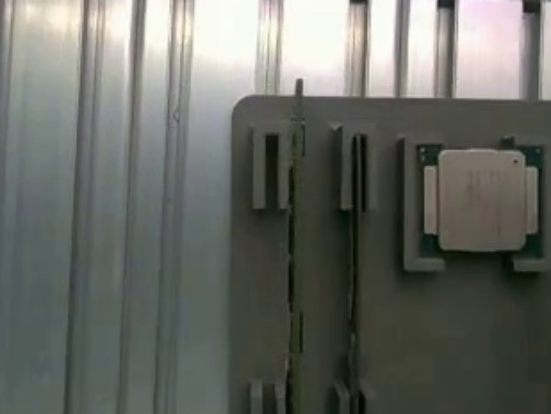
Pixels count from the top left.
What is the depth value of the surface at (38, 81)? approximately 31 cm
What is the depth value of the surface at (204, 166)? approximately 31 cm
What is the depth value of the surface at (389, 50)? approximately 32 cm
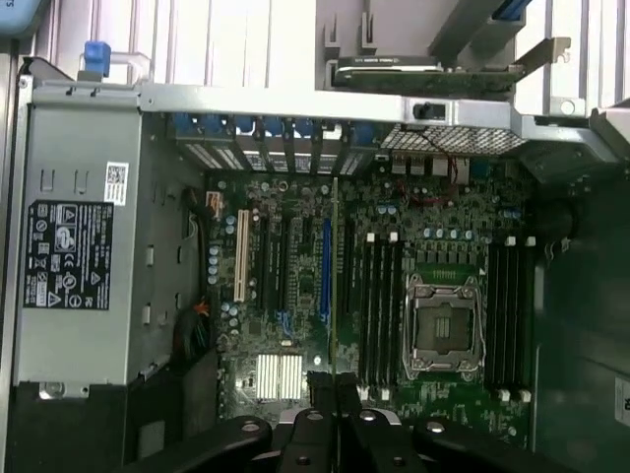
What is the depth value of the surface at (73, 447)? approximately 22 cm
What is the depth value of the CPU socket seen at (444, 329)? approximately 38 cm
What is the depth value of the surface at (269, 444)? approximately 10 cm
